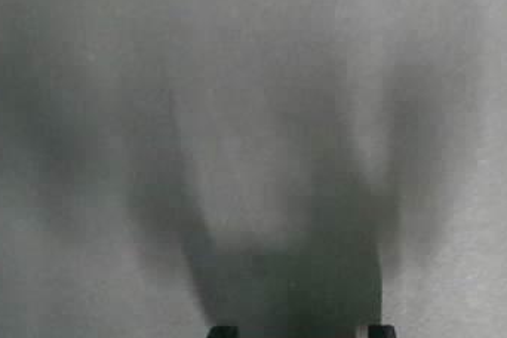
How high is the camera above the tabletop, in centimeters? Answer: 14.8cm.
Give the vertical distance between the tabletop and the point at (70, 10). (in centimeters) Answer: 0.0cm.
